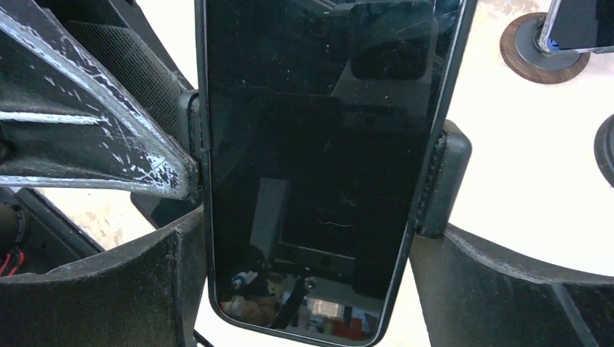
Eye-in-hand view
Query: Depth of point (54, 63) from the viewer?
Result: 91 millimetres.
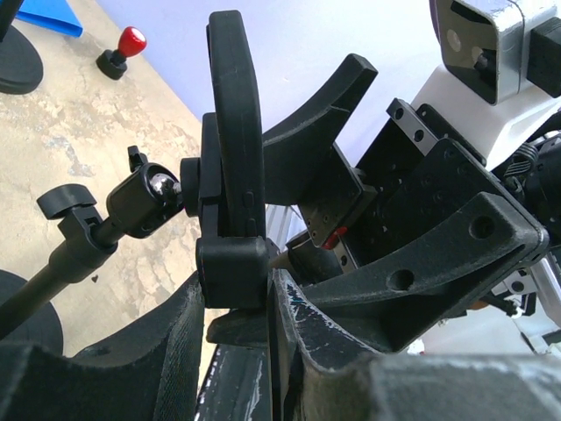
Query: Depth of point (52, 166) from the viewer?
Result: 378 millimetres.
